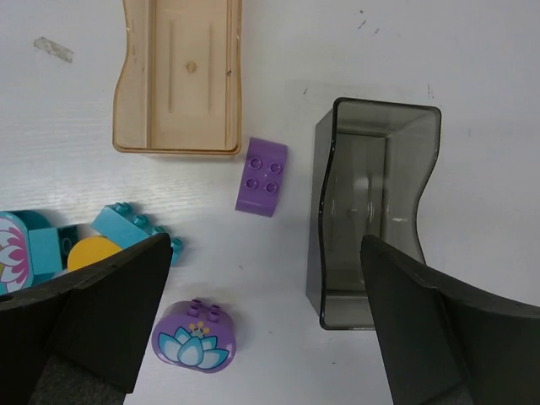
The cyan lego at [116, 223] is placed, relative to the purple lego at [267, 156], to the left in this shot.
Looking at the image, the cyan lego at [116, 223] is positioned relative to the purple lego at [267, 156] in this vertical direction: down.
